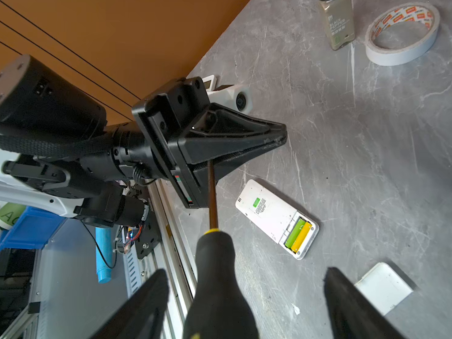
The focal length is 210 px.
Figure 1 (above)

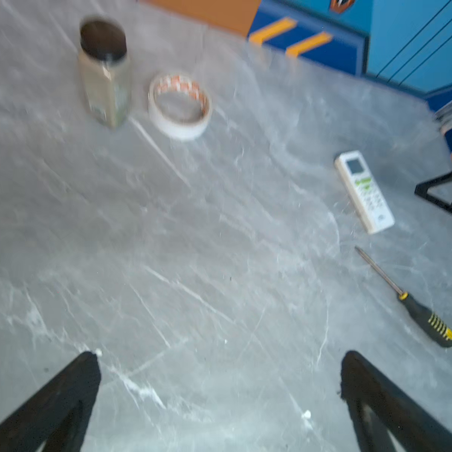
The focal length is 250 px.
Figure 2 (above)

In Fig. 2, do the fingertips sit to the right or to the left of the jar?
right
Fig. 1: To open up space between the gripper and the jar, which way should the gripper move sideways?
left
